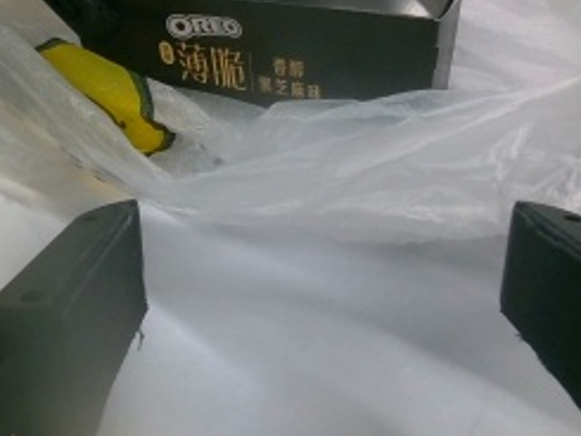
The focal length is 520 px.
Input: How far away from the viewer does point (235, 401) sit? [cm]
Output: 15.5
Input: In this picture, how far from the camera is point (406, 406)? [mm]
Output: 150
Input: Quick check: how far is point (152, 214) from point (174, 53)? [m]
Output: 0.083
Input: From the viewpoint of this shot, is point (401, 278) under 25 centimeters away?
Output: Yes.
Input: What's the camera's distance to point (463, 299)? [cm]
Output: 17.3
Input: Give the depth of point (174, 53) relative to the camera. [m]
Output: 0.243
